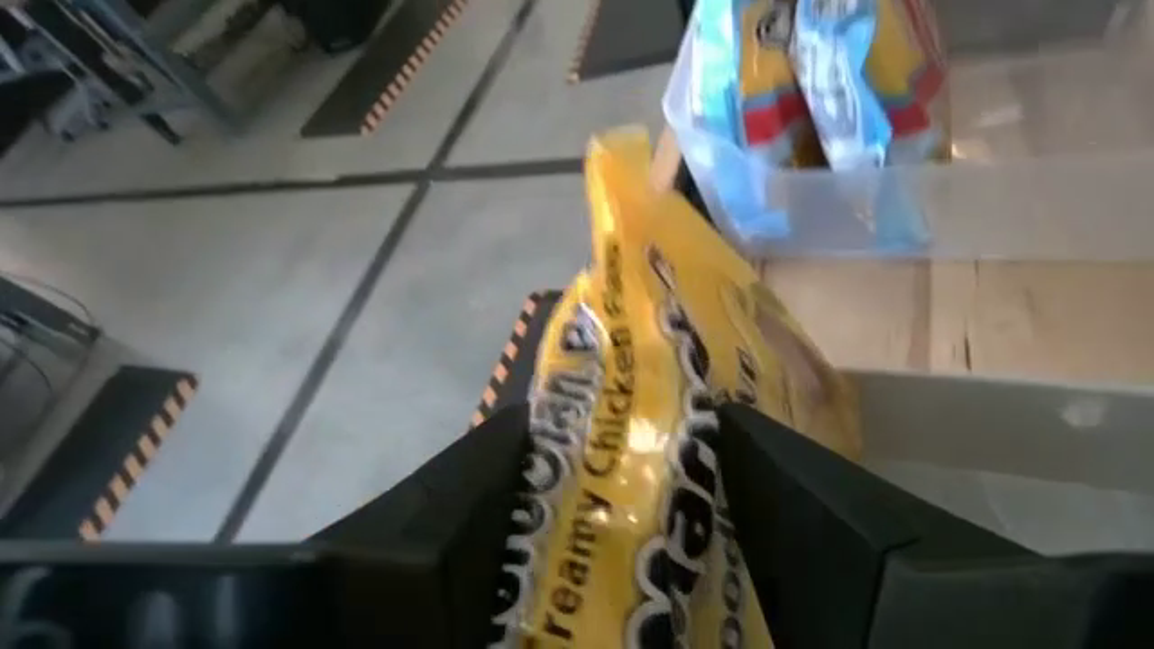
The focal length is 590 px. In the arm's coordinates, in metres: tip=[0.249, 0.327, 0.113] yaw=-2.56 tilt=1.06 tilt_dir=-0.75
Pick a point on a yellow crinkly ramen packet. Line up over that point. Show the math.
Yellow crinkly ramen packet: at (677, 458)
Going straight down, the gripper lands at: (634, 431)
Gap right in the picture ≈ 0.011 m
Gap up in the picture ≈ -0.014 m
Picture right, in the arm's axes = (cos(yaw), sin(yaw)) = (cos(-2.56), sin(-2.56)) = (-0.836, -0.549)
Picture up, in the arm's axes = (-sin(yaw), cos(yaw)) = (0.549, -0.836)
Move = gap right × picture right + gap up × picture up = 0.011 × (-0.836, -0.549) + (-0.014) × (0.549, -0.836) = (-0.017, 0.006) m
New position = tip + move = (0.249, 0.327) + (-0.017, 0.006) = (0.232, 0.333) m
Distance to move = √((-0.017)² + 0.006²) = 0.018 m
Lined up before the move (within 0.02 m)? 0.018 < 0.02, so yes
